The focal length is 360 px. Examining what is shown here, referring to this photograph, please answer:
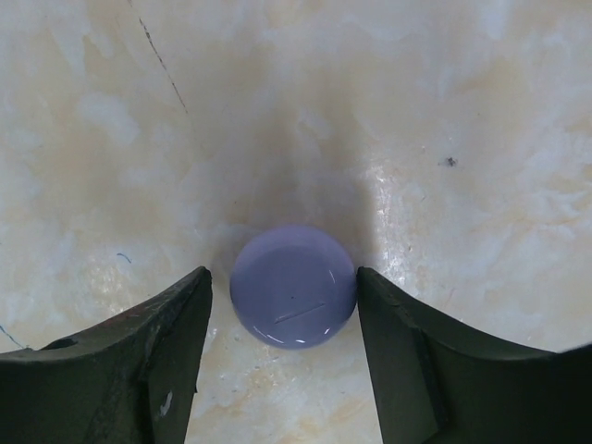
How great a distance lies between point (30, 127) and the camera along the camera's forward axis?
0.475 feet

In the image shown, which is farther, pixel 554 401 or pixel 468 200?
pixel 468 200

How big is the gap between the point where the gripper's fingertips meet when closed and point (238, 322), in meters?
0.032

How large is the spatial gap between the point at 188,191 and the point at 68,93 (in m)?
0.060

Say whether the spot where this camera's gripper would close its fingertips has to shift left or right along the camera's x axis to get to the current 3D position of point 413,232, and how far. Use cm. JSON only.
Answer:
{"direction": "right", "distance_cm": 5.3}

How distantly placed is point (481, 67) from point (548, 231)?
0.073m

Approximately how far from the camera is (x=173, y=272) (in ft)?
0.507

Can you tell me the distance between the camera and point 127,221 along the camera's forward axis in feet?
0.495

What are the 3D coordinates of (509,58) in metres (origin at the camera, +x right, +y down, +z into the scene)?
(0.082, -0.064, 0.137)

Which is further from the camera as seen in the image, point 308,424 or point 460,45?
point 308,424

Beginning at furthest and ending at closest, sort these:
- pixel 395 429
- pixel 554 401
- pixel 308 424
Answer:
pixel 308 424, pixel 395 429, pixel 554 401

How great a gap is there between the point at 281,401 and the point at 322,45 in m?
0.153

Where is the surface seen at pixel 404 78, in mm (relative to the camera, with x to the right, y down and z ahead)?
(42, -57, 139)

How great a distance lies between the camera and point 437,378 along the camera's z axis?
0.229 feet

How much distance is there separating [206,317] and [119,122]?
85 mm

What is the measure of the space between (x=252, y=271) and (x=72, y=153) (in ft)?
0.292

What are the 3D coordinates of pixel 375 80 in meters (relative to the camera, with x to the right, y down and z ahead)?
(0.031, -0.056, 0.140)

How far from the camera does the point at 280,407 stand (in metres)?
0.165

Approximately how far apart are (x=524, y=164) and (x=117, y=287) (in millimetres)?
177

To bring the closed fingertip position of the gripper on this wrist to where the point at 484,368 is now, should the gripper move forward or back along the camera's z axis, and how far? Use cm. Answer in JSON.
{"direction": "back", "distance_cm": 9.6}

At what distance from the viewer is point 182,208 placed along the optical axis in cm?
15.0

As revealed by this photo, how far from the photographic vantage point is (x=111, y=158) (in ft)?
0.480

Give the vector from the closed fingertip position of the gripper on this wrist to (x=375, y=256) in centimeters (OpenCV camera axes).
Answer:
(3.7, -0.7, 0.3)

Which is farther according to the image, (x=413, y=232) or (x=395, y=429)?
(x=413, y=232)

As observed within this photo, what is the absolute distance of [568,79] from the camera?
0.138 meters

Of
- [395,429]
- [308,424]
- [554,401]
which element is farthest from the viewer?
[308,424]

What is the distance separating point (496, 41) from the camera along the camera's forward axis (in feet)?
0.447
